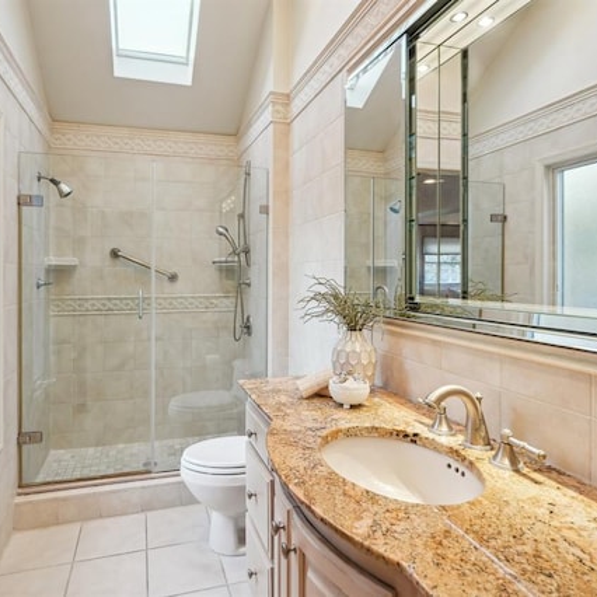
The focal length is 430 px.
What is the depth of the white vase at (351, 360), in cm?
150.1
